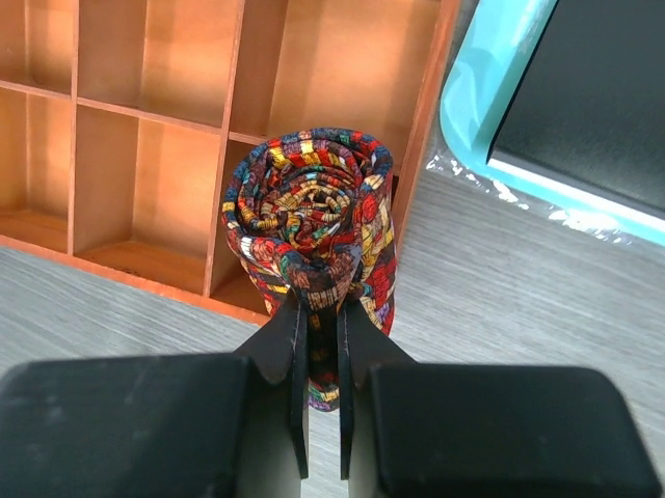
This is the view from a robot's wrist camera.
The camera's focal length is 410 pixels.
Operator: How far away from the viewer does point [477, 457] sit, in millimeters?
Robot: Somewhere near 29 mm.
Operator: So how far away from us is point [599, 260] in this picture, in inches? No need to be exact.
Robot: The depth is 8 in.
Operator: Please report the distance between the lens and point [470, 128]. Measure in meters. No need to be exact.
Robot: Estimated at 0.20 m.
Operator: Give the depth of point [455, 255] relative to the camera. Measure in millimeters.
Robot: 219 mm.
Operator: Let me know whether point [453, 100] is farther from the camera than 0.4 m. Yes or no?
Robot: No.
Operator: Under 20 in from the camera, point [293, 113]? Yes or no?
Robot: Yes.
